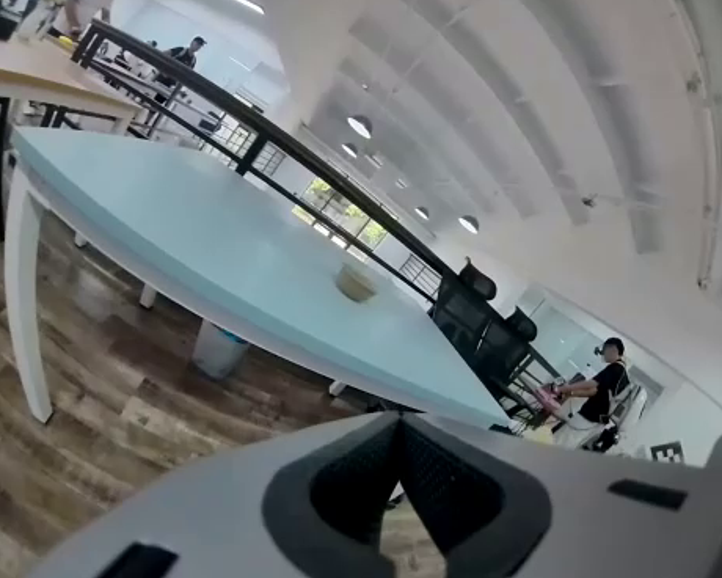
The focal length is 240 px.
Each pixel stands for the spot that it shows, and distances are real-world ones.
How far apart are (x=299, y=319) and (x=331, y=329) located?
65 millimetres

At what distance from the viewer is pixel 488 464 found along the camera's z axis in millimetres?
54

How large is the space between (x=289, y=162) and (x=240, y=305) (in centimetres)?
751.1

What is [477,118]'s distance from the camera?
3466mm

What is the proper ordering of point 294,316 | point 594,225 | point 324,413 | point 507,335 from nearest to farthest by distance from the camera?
point 294,316, point 324,413, point 507,335, point 594,225

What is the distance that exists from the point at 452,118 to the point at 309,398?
509.5 cm

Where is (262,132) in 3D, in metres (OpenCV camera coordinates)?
(-0.485, -0.741, 1.010)

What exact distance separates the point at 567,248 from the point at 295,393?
541.4 centimetres

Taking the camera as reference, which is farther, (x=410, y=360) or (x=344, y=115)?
(x=344, y=115)

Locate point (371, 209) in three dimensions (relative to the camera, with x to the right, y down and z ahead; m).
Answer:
(0.047, -0.410, 1.198)

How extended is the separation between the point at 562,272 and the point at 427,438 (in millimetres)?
5537

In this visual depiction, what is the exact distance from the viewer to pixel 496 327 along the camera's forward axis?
4.668 feet

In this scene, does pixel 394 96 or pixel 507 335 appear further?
pixel 394 96

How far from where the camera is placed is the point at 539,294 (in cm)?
460.2

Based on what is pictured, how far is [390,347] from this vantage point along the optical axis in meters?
0.481

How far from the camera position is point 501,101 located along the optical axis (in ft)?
9.335

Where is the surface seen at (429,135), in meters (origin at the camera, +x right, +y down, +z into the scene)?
(1.409, -3.421, 4.616)

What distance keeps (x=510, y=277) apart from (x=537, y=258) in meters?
0.813

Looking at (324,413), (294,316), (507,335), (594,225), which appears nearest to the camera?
(294,316)

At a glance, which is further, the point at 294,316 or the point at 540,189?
the point at 540,189

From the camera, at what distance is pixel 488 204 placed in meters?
5.322

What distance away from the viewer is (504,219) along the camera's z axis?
5251 millimetres

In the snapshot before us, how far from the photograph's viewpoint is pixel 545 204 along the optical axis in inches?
158.16
